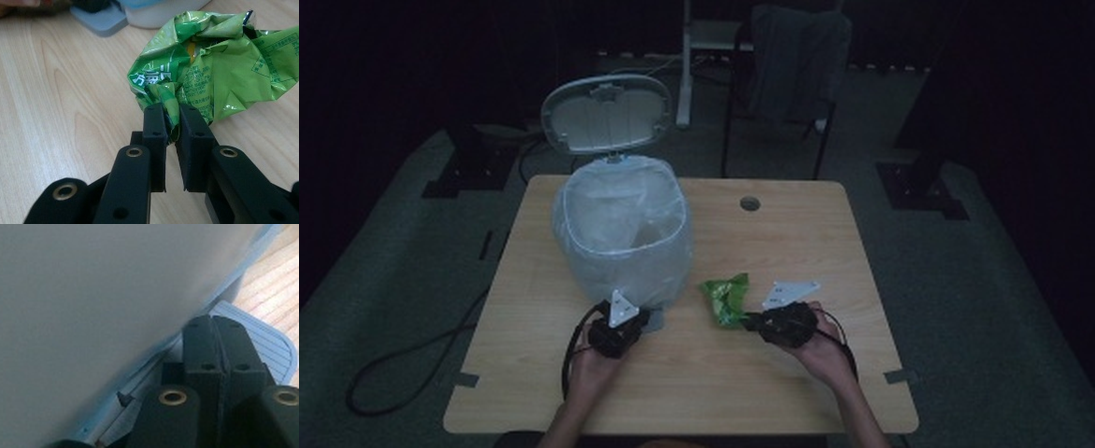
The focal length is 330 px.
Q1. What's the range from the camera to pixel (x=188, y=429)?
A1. 6.0 cm

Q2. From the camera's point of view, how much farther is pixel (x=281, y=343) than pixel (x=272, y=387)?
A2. 4.1 cm

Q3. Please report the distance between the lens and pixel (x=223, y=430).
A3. 7.6 cm

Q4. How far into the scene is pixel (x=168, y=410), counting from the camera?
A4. 6.6 cm

